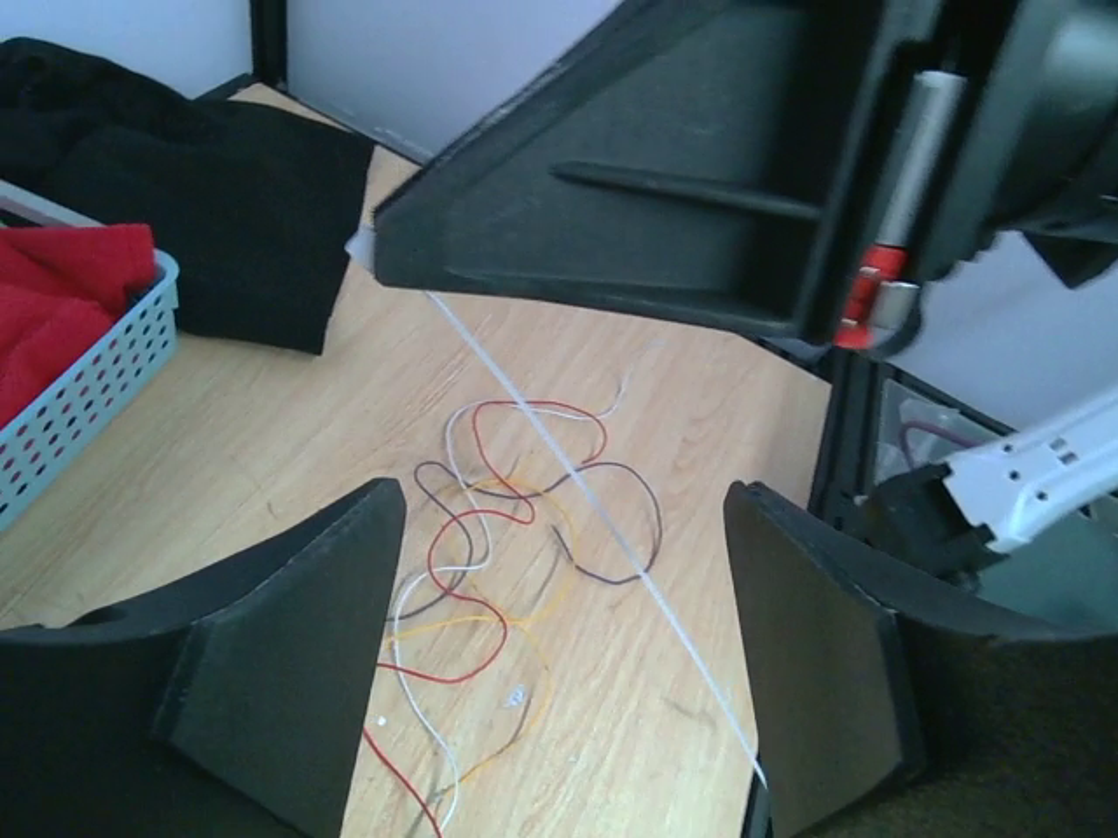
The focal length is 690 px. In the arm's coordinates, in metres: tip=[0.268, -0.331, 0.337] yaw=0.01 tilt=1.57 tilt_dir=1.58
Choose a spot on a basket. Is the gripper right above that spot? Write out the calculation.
Basket: at (60, 423)
Where the gripper would land: (400, 798)
Offset right in the picture ≈ -0.236 m
Offset up in the picture ≈ 0.181 m
Picture right, in the arm's axes = (cos(yaw), sin(yaw)) = (cos(0.01), sin(0.01)) = (1.000, 0.010)
Picture up, in the arm's axes = (-sin(yaw), cos(yaw)) = (-0.010, 1.000)
Move = offset right × picture right + offset up × picture up = -0.236 × (1.000, 0.010) + 0.181 × (-0.010, 1.000) = (-0.238, 0.179) m
Goal = tip + move = (0.268, -0.331) + (-0.238, 0.179) = (0.030, -0.152) m
Distance to move = √((-0.238)² + 0.179²) = 0.298 m
Lined up (within 0.02 m)? 0.298 ≥ 0.02, so no
